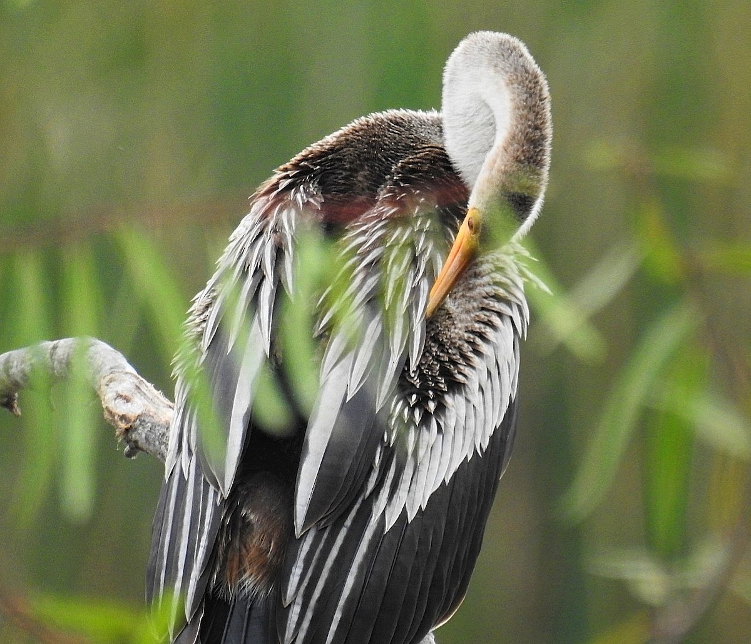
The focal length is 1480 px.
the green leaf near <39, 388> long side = 125 mm
